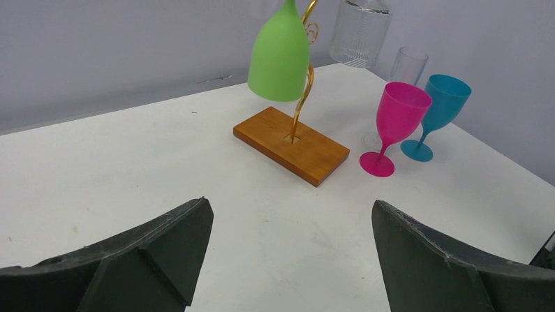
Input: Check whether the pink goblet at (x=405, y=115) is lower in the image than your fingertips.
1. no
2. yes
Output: 1
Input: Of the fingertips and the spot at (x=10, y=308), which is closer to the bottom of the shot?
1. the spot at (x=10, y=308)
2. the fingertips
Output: 1
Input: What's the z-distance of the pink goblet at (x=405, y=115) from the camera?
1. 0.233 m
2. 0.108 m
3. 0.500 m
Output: 3
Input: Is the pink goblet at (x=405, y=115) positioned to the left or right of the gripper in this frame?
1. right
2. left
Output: 1
